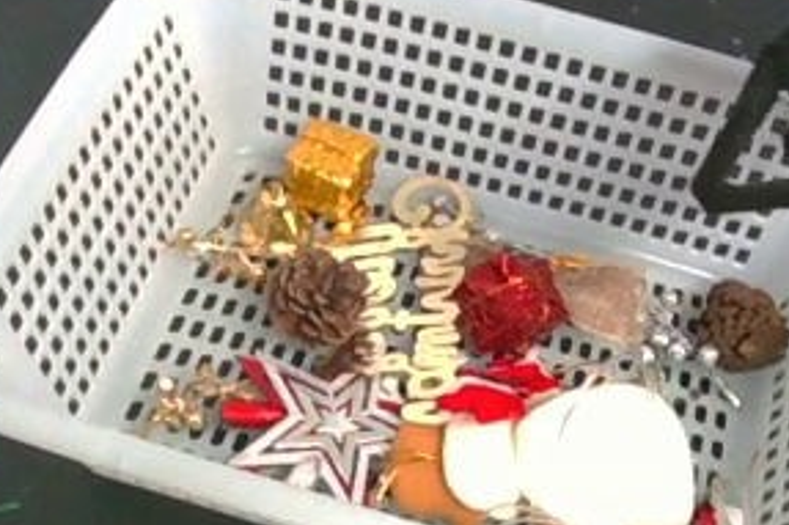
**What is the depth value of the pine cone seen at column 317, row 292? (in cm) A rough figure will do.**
The z-distance from the camera to the pine cone seen at column 317, row 292 is 46cm.

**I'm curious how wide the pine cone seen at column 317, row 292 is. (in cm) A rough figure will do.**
In reality, the pine cone seen at column 317, row 292 is 4cm wide.

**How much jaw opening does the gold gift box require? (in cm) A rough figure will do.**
The real width of the gold gift box is roughly 4cm.

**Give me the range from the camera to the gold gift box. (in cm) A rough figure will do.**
The depth at the gold gift box is 50cm.

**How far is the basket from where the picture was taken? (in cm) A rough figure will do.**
Measured from the camera, the basket is 50cm away.

